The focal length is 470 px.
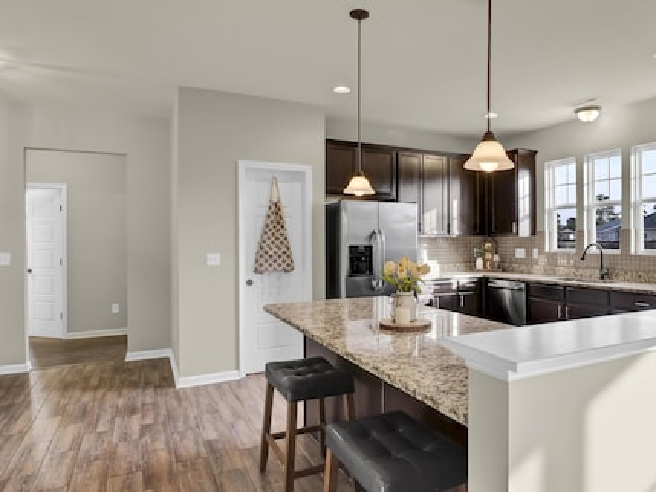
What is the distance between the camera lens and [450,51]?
132 inches

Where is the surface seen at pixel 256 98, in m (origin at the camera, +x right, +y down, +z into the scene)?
(-0.67, -1.42, 4.63)

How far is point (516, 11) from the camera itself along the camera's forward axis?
2.70 meters

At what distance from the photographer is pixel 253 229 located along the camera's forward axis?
4.70 meters

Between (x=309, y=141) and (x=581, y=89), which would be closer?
(x=581, y=89)

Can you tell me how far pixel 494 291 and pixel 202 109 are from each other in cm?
371

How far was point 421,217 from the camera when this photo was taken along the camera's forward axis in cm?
573

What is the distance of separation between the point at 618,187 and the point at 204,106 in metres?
4.25

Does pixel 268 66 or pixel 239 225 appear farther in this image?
pixel 239 225

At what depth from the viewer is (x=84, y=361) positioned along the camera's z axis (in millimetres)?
5563

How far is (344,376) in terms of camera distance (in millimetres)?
2417

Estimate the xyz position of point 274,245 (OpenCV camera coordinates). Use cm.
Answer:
(-50, -1, 468)

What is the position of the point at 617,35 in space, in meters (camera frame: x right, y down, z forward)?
(1.96, -1.43, 2.95)

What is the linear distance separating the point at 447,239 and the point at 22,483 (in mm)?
4882

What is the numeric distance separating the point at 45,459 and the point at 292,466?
68.4 inches

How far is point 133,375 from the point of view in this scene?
4.96 metres

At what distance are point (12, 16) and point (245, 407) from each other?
306 cm

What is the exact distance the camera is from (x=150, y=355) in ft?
18.4

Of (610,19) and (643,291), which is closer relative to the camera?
(610,19)

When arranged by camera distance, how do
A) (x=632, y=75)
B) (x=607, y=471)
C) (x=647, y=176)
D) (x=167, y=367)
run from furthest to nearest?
(x=167, y=367) → (x=647, y=176) → (x=632, y=75) → (x=607, y=471)

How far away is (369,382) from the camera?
2467 millimetres

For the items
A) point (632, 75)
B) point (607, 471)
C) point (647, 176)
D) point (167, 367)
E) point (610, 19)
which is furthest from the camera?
point (167, 367)

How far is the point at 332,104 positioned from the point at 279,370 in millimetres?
3088
